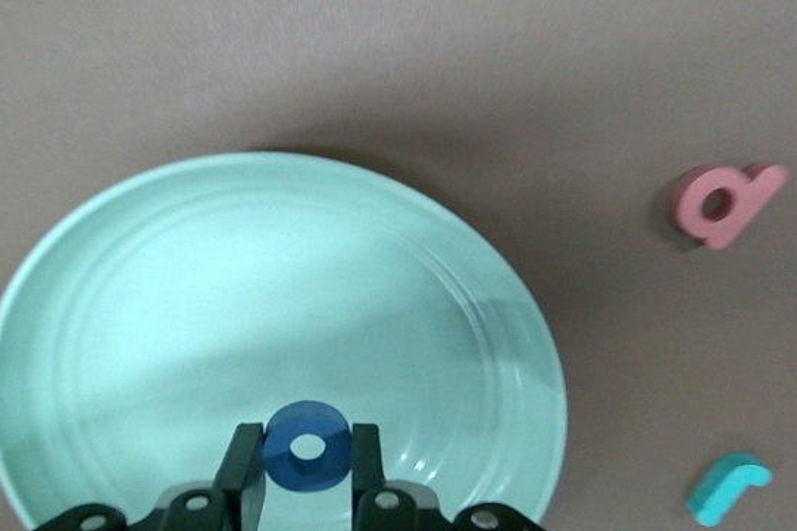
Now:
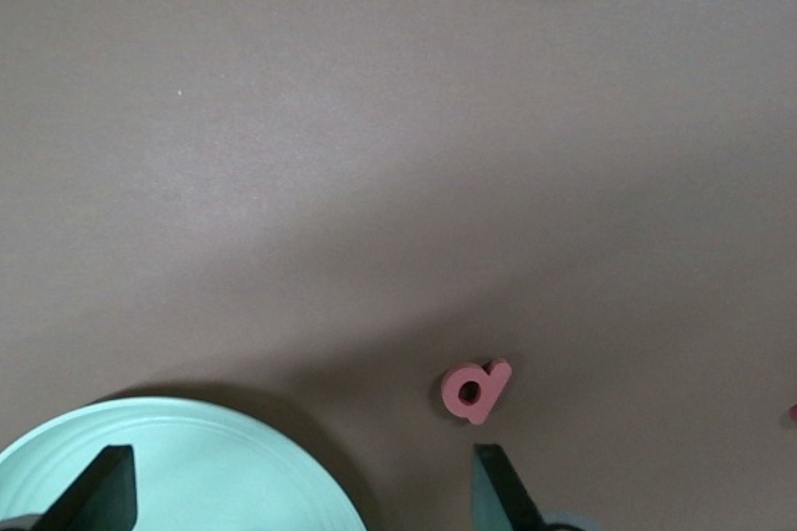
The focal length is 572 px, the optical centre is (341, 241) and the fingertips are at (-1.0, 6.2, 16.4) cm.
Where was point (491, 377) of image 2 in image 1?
[754, 185]
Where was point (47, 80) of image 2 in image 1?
out of view
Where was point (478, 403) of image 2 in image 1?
[726, 220]
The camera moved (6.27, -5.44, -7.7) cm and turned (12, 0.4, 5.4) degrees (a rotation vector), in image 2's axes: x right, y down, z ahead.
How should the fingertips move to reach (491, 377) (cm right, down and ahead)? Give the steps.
Match in image 1: (754, 185)
Lens distortion: small
Corrected for the turn = (754, 185) rotated by (-12, -0.4, -5.4) degrees = (744, 267)
Shift in x = 744 - 491 = 253 px
Pixels from centre = 744 - 341 = 403 px
Depth = (focal length * move right - pixels from centre * move ahead) / shift = (572 * 6.27 - 403 * (-7.7)) / 253 = (3586.44 - (-3103.1)) / 253 = 6689.54 / 253 = 26.4 cm
Right of the camera = (x - centre x) * depth / focal length = (491 - 341) * 26.4 / 572 = 6.9 cm
Down from the camera = (y - centre y) * depth / focal length = (377 - 241) * 26.4 / 572 = 6.3 cm
From the fingertips = (right, down, depth) - fingertips = (6.9, 6.3, 26.4) - (-1.0, 6.2, 16.4) = (7.9, 0.1, 10.0) cm
Between the fingers? no
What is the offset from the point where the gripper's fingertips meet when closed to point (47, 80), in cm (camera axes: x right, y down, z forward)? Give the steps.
Match in image 1: out of view, so can't triangulate
Depth: about 25.4 cm
Right of the camera: about -13.2 cm
Down from the camera: about -7.3 cm
From the fingertips = (right, down, depth) - fingertips = (-13.2, -7.3, 25.4) - (-1.0, 6.2, 16.4) = (-12.2, -13.5, 9.0) cm
Between the fingers? no
